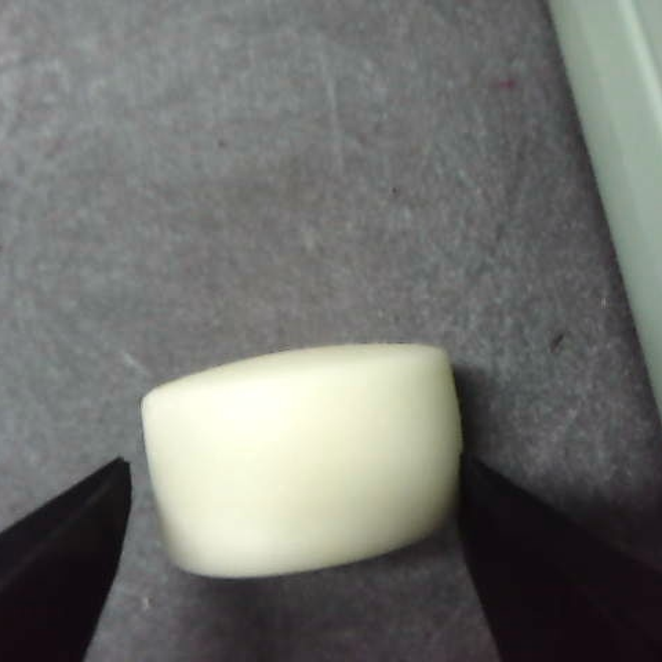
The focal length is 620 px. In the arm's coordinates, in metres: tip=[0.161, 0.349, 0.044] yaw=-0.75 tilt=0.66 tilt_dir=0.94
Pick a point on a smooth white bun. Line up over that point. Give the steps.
Smooth white bun: at (299, 457)
Where the gripper would land: (294, 478)
Gap right in the picture ~ 0.003 m
Gap up in the picture ~ 0.001 m
Picture right, in the arm's axes = (cos(yaw), sin(yaw)) = (cos(-0.75), sin(-0.75)) = (0.732, -0.682)
Picture up, in the arm's axes = (-sin(yaw), cos(yaw)) = (0.682, 0.732)
Move = gap right * picture right + gap up * picture up = 0.003 * (0.732, -0.682) + 0.001 * (0.682, 0.732) = (0.003, -0.001) m
New position = tip + move = (0.161, 0.349) + (0.003, -0.001) = (0.164, 0.348) m
Distance to move = sqrt(0.003**2 + (-0.001)**2) = 0.003 m
Lined up to begin with (within 0.02 m)? 0.003 < 0.02, so yes
